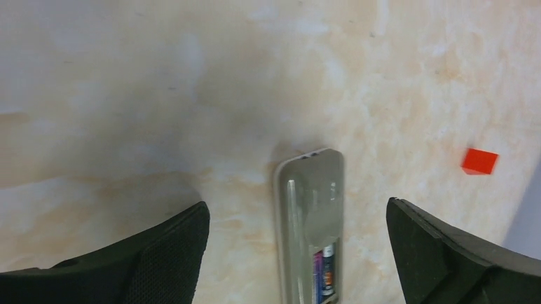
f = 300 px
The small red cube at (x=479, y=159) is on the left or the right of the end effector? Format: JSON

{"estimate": "right"}

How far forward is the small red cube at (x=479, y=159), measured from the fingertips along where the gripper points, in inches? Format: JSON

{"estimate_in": 6.1}

